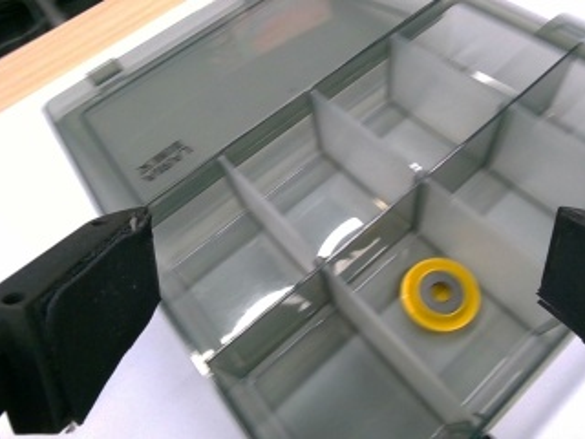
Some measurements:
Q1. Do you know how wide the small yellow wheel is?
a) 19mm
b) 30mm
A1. b) 30mm

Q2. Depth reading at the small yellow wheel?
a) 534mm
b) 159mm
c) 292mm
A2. b) 159mm

